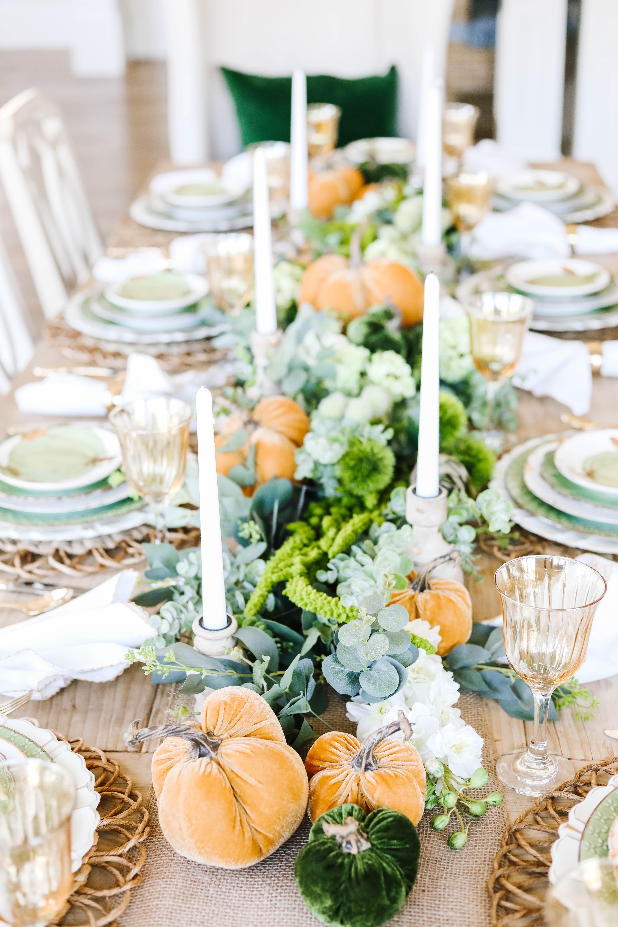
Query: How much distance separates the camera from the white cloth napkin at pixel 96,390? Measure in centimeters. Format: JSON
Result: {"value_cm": 196}
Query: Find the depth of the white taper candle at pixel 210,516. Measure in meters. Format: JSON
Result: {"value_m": 1.28}
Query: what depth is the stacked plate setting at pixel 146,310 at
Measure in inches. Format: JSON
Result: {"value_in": 89}
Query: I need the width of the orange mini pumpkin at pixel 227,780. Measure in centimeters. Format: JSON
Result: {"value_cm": 15}
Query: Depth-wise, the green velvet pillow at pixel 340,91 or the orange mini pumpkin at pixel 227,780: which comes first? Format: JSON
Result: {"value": "orange mini pumpkin"}
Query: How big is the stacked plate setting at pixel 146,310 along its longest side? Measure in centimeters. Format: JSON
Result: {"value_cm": 24}
